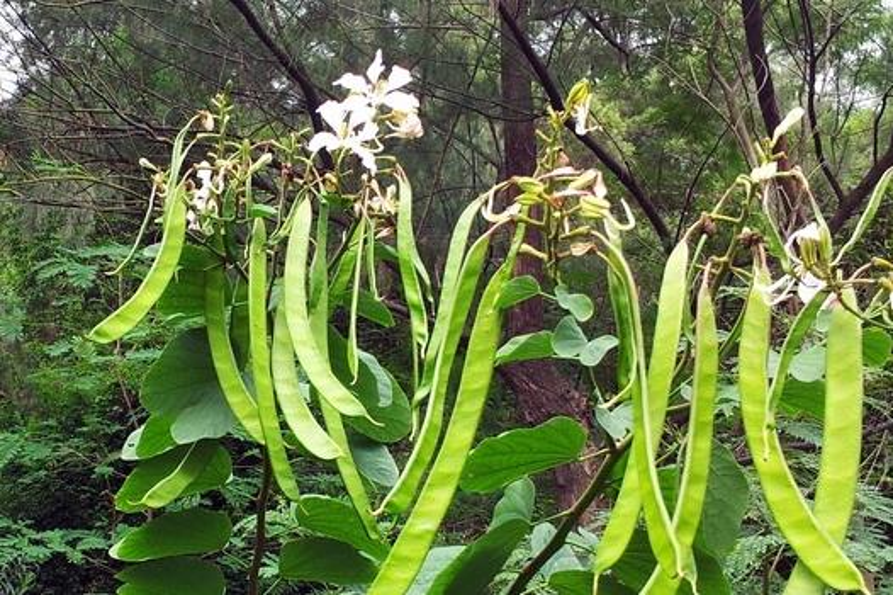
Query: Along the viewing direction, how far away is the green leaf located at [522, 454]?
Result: 0.875 meters
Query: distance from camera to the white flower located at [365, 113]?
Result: 0.924 meters
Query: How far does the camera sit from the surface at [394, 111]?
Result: 0.932 meters
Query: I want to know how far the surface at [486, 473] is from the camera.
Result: 0.884 meters
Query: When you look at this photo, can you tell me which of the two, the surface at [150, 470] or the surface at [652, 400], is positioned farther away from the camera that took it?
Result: the surface at [150, 470]
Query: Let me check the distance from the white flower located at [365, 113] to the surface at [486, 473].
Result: 0.243 meters
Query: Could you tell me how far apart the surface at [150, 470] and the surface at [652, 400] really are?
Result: 0.384 meters
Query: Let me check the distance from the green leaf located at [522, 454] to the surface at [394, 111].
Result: 0.238 meters
